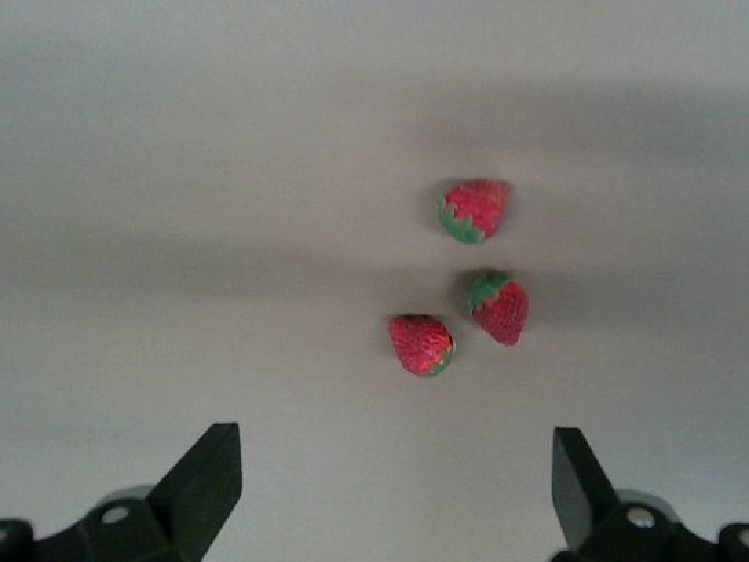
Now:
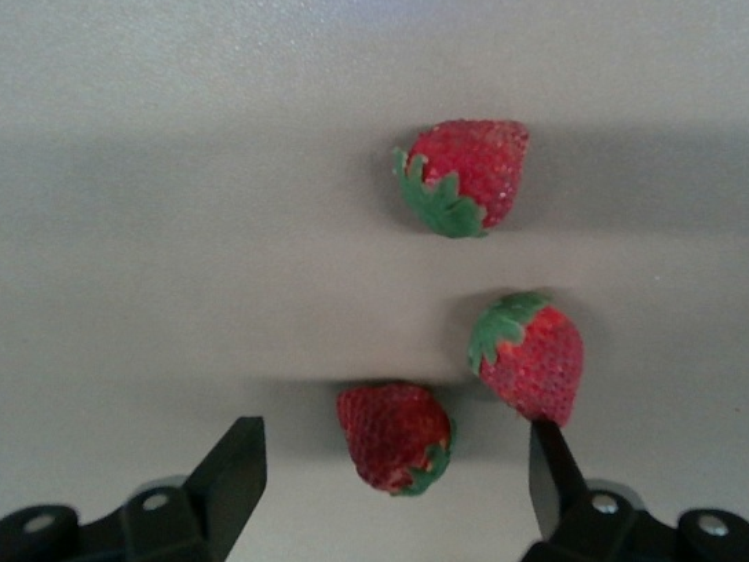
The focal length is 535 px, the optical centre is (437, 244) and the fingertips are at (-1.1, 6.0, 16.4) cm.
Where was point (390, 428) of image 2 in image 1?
[420, 342]
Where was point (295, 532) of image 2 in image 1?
[360, 393]
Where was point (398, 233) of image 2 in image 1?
[434, 235]
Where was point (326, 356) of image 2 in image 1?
[385, 299]
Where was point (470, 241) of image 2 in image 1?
[474, 246]
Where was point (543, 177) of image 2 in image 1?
[515, 209]
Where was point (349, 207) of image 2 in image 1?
[406, 218]
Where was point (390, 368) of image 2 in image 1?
[420, 307]
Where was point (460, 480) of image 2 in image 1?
[457, 367]
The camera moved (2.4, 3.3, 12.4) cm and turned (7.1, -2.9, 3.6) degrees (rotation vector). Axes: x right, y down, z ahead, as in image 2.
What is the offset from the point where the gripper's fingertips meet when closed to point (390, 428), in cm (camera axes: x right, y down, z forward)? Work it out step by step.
Match in image 1: (420, 342)
Lens distortion: small
With the camera's turn undone = (420, 342) rotated by (-7.1, 2.9, -3.6) degrees = (456, 412)
Shift in x = 456 - 390 = 66 px
Pixels from centre = 456 - 437 = 19 px
Depth = (focal length * move right - pixels from centre * move ahead) / shift = (535 * 2.4 - 19 * 12.4) / 66 = (1284 - 235.6) / 66 = 1048.4 / 66 = 15.9 cm
Right of the camera = (x - centre x) * depth / focal length = (390 - 437) * 15.9 / 535 = -1.4 cm
Down from the camera = (y - centre y) * depth / focal length = (428 - 244) * 15.9 / 535 = 5.5 cm
From the fingertips = (right, down, depth) - fingertips = (-1.4, 5.5, 15.9) - (-1.1, 6.0, 16.4) = (-0.3, -0.5, -0.5) cm
Would the fingertips close on that exact spot? yes
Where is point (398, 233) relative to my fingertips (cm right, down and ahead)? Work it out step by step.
Match in image 1: (434, 235)
Lens distortion: small
With the camera's turn undone = (434, 235) rotated by (-7.1, 2.9, -3.6) degrees = (463, 301)
Shift in y = 301 - 233 = 68 px
Pixels from centre = 301 - 244 = 57 px
Depth = (focal length * move down - pixels from centre * move ahead) / shift = (535 * 3.3 - 57 * 12.4) / 68 = (1765.5 - 706.8) / 68 = 1058.7 / 68 = 15.6 cm
Right of the camera = (x - centre x) * depth / focal length = (398 - 437) * 15.6 / 535 = -1.1 cm
Down from the camera = (y - centre y) * depth / focal length = (233 - 244) * 15.6 / 535 = -0.3 cm
From the fingertips = (right, down, depth) - fingertips = (-1.1, -0.3, 15.6) - (-1.1, 6.0, 16.4) = (0.0, -6.3, -0.8) cm
Would the fingertips close on that exact spot? no
